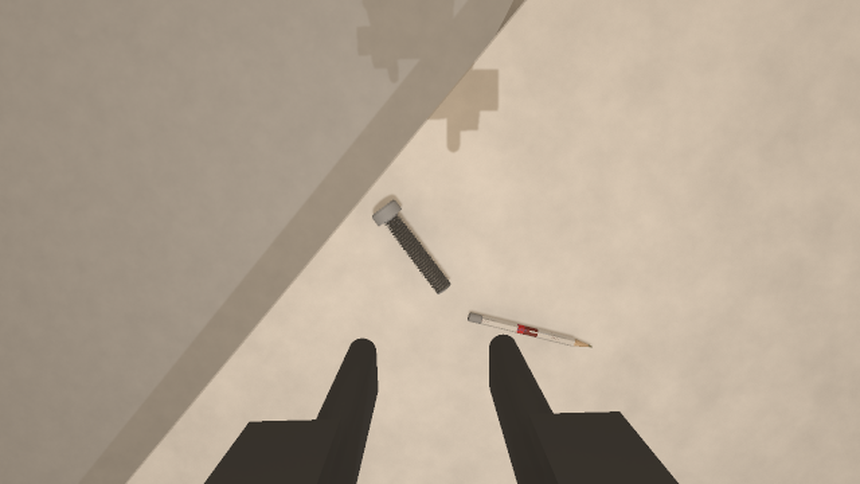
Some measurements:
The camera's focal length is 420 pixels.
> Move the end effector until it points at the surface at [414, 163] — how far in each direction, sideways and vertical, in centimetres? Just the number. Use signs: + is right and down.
-1.6, -7.9
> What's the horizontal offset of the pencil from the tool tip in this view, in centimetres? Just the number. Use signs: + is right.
10.8
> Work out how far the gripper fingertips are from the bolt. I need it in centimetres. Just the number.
29.8
